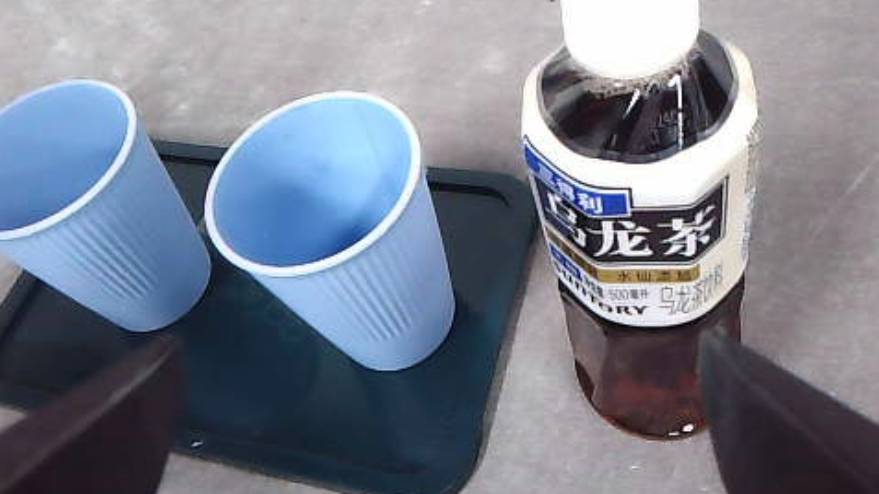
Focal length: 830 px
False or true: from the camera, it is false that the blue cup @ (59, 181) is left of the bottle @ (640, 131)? false
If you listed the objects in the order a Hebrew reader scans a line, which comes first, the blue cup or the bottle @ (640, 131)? the bottle
